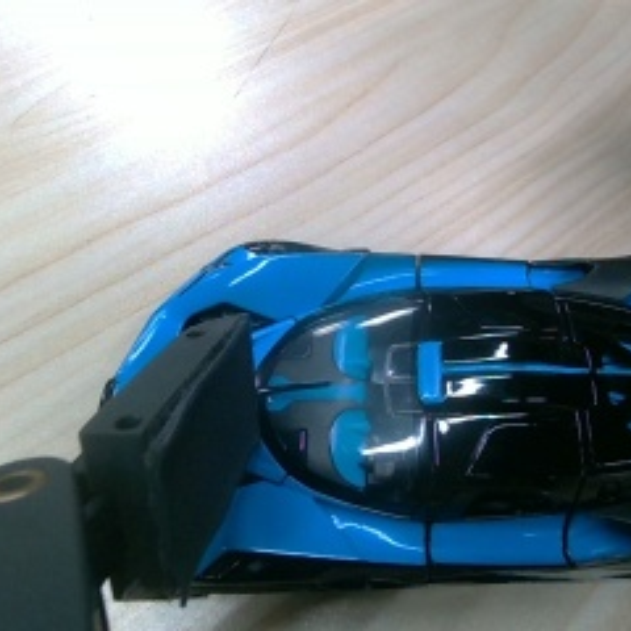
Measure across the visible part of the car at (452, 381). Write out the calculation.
Physical size ≈ 5.6 cm
Edge pixels: (451, 255), (456, 579)
Size in pixels = √((456 - 451)² + (579 - 255)²) = 324 px
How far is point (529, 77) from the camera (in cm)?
19.1
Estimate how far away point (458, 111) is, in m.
0.180
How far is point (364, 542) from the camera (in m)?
0.085
